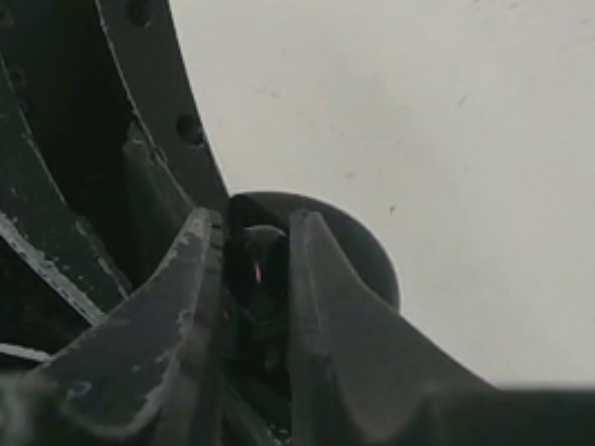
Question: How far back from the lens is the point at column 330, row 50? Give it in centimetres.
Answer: 56.8 centimetres.

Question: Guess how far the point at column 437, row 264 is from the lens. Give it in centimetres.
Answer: 45.2 centimetres.

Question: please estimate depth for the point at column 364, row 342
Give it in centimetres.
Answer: 9.2 centimetres.

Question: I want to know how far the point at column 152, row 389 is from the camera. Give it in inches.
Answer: 3.1 inches.

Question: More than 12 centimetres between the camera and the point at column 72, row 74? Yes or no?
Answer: Yes.

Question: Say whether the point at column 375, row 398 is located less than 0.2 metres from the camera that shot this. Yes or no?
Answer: Yes.

